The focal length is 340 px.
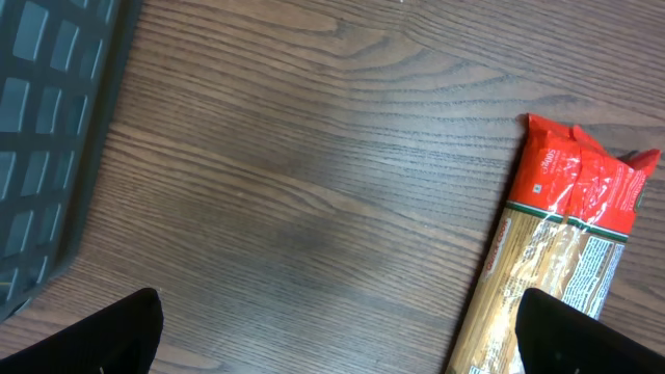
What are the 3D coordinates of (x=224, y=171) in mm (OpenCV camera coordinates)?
(-84, -12, 262)

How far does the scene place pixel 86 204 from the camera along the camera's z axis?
26.1 cm

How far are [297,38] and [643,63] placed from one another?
0.258 m

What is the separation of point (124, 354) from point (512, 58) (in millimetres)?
286

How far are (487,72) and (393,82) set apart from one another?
7.1 cm

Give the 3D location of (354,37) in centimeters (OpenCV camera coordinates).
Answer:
(1.6, -11.3, 25.3)

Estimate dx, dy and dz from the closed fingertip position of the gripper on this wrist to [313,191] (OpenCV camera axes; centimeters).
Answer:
(-1.4, -3.1, 16.7)

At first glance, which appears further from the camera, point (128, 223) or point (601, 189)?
point (128, 223)

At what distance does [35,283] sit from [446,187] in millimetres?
292

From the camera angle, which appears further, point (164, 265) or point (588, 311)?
point (164, 265)

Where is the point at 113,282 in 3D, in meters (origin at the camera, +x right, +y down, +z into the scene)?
(-0.178, 0.076, 0.271)

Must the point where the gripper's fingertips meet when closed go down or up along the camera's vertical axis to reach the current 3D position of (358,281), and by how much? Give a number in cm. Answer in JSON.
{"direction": "down", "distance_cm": 4.0}

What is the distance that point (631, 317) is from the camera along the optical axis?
0.859 feet

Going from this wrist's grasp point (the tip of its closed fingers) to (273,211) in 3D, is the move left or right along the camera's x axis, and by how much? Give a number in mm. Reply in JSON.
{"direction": "left", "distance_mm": 45}

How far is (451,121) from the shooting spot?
25.5 centimetres

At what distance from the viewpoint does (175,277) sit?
0.885ft

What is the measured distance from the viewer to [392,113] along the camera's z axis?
0.256 metres

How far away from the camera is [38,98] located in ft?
0.579

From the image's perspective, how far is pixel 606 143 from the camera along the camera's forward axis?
253 mm

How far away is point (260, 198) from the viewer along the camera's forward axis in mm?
263

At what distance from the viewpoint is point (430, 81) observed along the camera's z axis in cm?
25.4

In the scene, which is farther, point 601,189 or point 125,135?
point 125,135

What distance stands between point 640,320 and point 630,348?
28.2cm

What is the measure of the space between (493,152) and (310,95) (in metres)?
0.146

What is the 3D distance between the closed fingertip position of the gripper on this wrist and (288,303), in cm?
18.6
